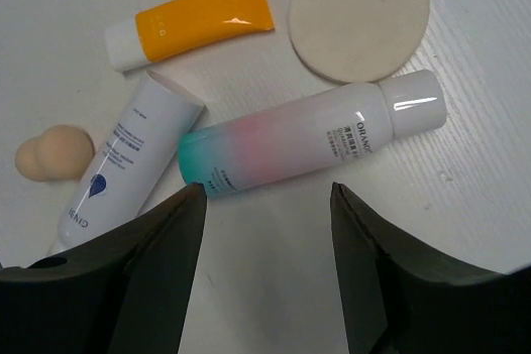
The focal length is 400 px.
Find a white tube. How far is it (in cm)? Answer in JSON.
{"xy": [127, 165], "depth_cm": 24.9}
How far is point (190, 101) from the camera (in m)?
0.25
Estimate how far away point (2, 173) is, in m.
0.32
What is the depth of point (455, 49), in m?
0.25
